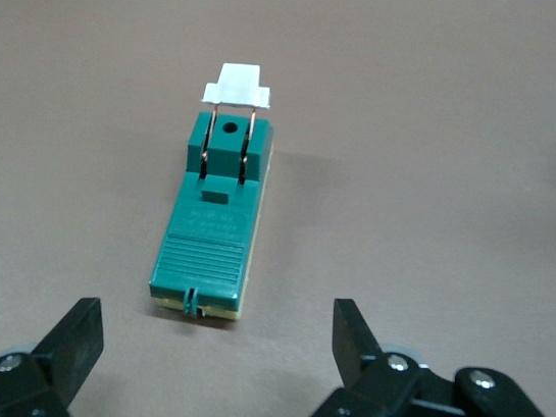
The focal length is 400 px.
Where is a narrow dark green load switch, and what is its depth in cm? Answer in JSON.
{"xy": [199, 278], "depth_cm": 18.6}
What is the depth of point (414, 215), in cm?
24.2
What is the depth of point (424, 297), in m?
0.210
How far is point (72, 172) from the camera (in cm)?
26.0
